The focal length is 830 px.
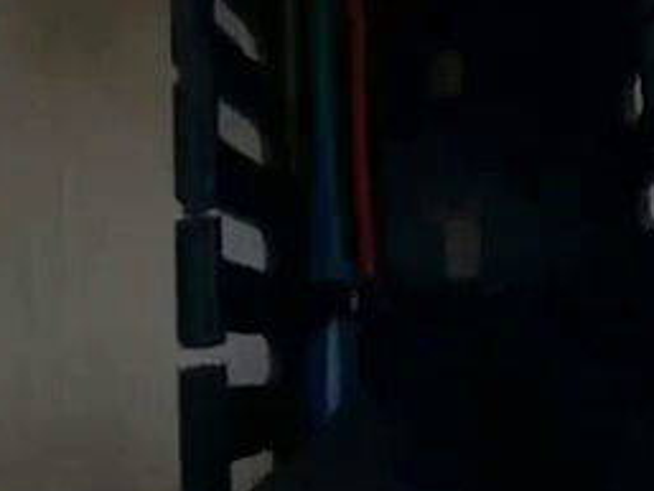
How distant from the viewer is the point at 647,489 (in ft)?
0.198

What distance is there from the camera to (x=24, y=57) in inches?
5.64

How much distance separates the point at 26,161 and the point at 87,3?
3.0cm

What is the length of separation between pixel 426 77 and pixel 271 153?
0.026 meters

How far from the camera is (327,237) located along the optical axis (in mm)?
109

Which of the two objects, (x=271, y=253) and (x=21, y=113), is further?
(x=21, y=113)

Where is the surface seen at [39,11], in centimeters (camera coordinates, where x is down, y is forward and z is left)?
(-4.1, 14.5, 5.0)

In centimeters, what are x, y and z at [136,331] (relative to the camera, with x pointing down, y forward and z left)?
(1.3, 13.3, 2.9)

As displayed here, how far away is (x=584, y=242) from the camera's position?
0.379ft

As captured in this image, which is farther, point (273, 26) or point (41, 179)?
point (41, 179)

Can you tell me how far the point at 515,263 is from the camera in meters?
0.116

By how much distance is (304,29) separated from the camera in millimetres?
114

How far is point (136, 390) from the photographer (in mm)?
131

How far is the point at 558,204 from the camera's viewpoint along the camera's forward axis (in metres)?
0.117

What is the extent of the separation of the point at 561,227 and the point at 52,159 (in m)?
0.082

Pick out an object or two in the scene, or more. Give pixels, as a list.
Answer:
- cables (342, 62)

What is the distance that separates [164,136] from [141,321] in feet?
0.102
